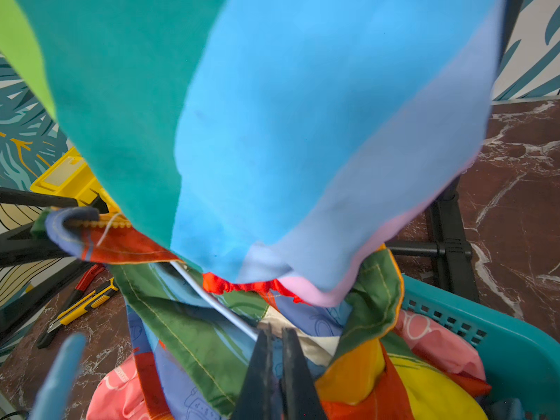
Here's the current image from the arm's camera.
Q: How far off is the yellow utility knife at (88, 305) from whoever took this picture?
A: About 18.7 in.
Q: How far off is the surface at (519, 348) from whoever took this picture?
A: About 7.3 in.
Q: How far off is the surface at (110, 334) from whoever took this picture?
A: About 17.2 in.
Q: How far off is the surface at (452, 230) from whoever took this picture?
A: About 12.4 in.
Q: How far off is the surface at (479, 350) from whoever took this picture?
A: About 8.2 in.
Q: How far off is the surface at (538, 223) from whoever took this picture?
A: About 12.7 in.
